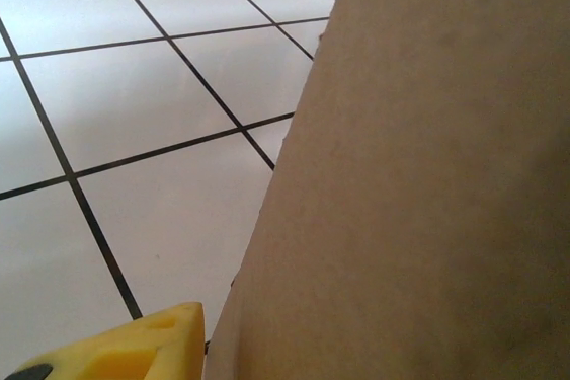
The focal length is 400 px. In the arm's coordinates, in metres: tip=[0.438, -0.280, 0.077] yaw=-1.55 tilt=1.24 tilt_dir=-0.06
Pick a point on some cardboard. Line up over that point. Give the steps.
Cardboard: at (408, 216)
Where the gripper would land: (250, 323)
Gap right in the picture ~ 0.007 m
Gap up in the picture ~ -0.009 m (as if seen from straight overhead; perspective puts the point's pixel above the landing spot)
Picture right, in the arm's axes = (cos(yaw), sin(yaw)) = (cos(-1.55), sin(-1.55)) = (0.021, -1.000)
Picture up, in the arm's axes = (-sin(yaw), cos(yaw)) = (1.000, 0.021)
Move = gap right * picture right + gap up * picture up = 0.007 * (0.021, -1.000) + (-0.009) * (1.000, 0.021) = (-0.009, -0.007) m
Goal = tip + move = (0.438, -0.280) + (-0.009, -0.007) = (0.429, -0.287) m
Distance to move = sqrt((-0.009)**2 + (-0.007)**2) = 0.011 m
Lined up before the move (within 0.02 m)? 0.011 < 0.02, so yes
